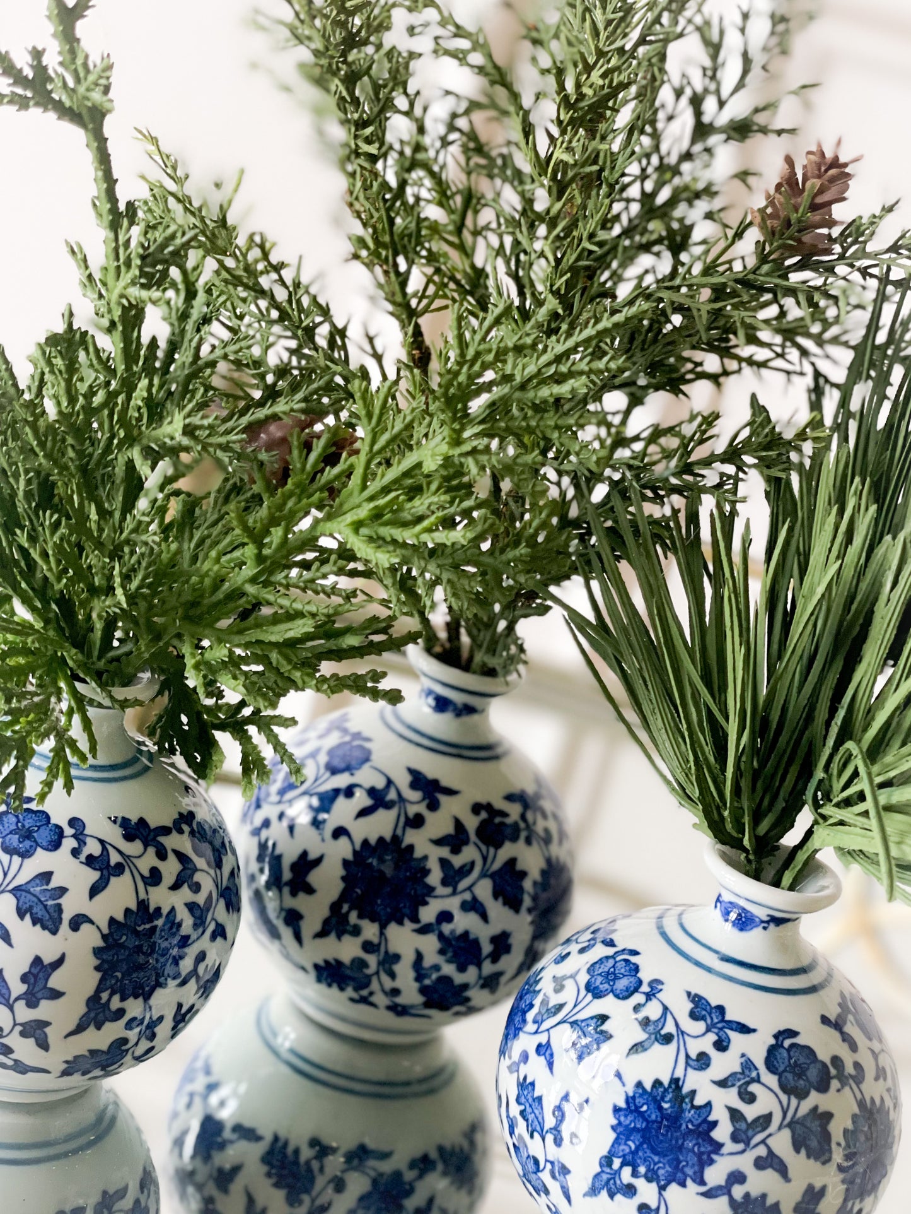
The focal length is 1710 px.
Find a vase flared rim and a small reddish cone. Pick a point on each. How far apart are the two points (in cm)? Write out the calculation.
Vase flared rim: at (769, 895), depth ≈ 43.1 cm
Small reddish cone: at (802, 193), depth ≈ 43.5 cm
Offset in the image plane ≈ 17.8 cm
Depth offset = 43.5 - 43.1 = 0.4 cm
Straight-line distance = sqrt(offset in the image plane^2 + depth offset^2) = sqrt(17.8^2 + 0.4^2) = 17.8 cm
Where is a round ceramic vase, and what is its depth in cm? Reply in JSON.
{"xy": [408, 861], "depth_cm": 50.1}
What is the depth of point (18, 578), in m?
0.412
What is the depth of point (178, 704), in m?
0.435
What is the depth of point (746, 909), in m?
0.438
